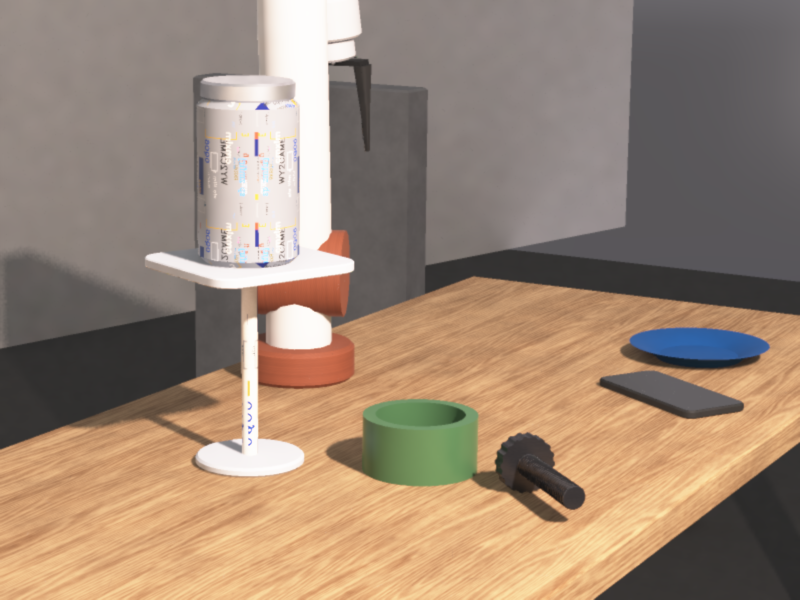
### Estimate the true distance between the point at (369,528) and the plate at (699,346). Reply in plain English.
It's about 0.69 m.

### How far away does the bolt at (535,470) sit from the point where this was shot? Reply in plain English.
That's 1.55 m.

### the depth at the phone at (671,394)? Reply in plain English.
It's 1.87 m away.

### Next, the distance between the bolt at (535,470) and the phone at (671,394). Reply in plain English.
Approximately 0.36 m.

